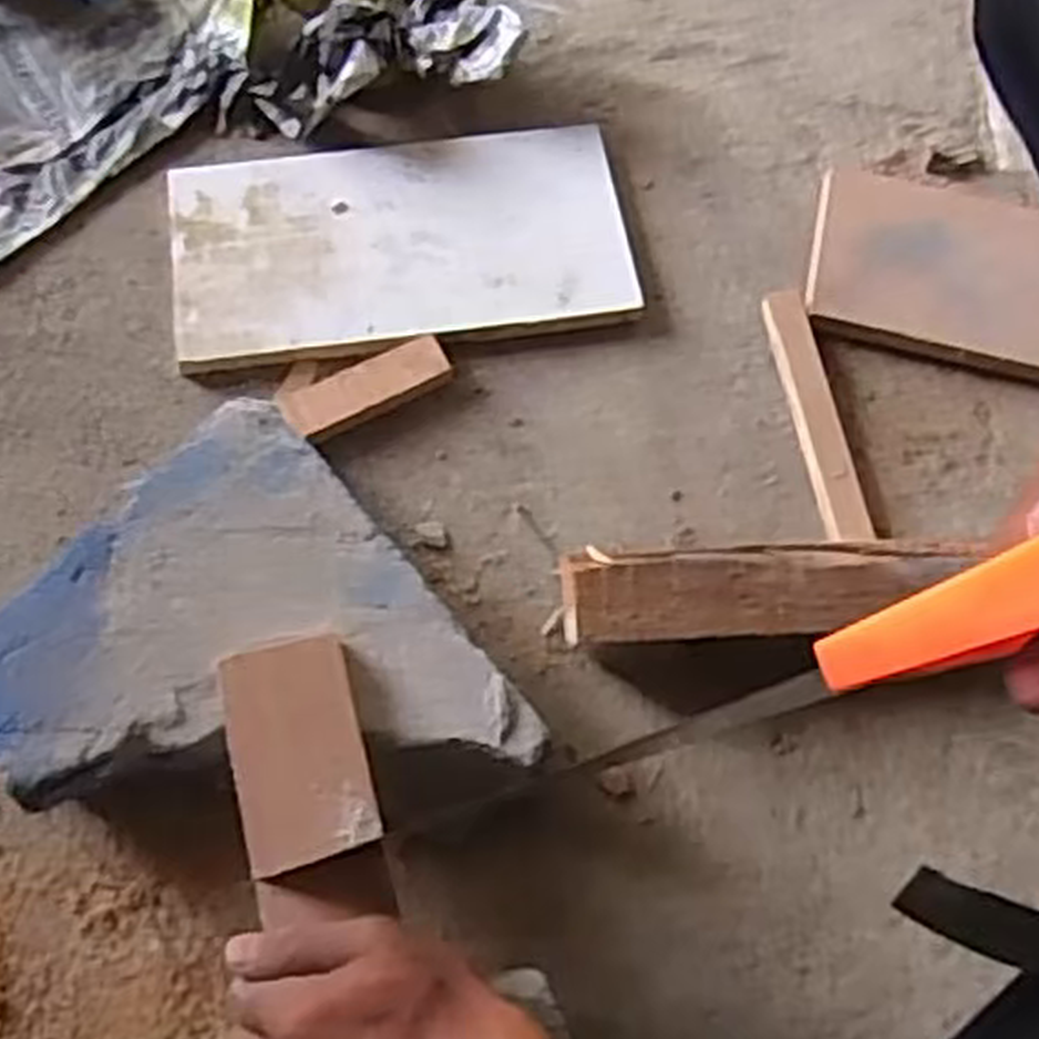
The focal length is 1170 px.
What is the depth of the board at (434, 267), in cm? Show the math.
Edge pixels: (171, 273), (627, 222)
Physical size ≈ 27.7 cm
Size in the image = √((627 − 171)² + (273 − 222)²) = 459 px
Depth = focal length × physical size / size in the image = 1170 × 27.7 / 459 = 70.6 cm
